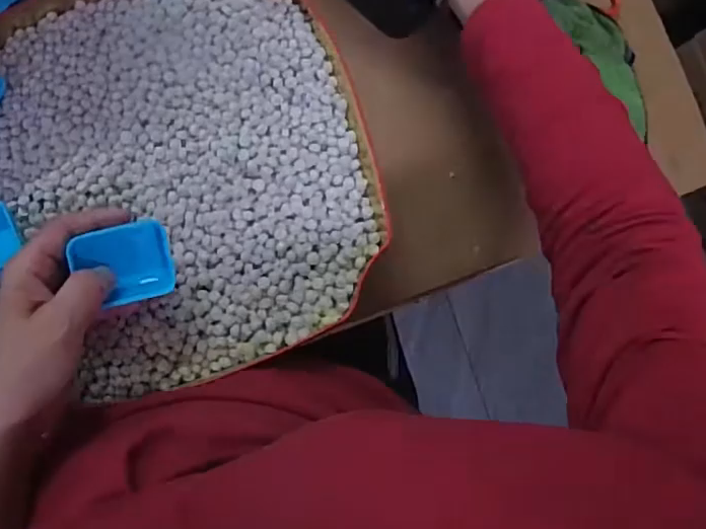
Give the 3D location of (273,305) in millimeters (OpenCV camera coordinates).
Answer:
(-51, 27, 399)

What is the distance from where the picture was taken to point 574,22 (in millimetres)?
512

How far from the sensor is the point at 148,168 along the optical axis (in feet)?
1.28

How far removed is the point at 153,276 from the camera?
0.35 m

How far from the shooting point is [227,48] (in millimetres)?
410

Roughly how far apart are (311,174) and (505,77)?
144 mm

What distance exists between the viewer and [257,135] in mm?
417

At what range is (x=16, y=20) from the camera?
0.38 meters

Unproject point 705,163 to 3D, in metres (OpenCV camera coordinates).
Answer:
(0.355, -0.099, 0.552)

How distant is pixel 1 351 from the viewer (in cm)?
28.6

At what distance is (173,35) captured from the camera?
39.5cm

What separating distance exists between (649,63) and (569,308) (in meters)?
0.34

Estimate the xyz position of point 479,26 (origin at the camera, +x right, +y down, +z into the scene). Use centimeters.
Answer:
(8.2, -15.5, 38.1)

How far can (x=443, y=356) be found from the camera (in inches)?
49.65
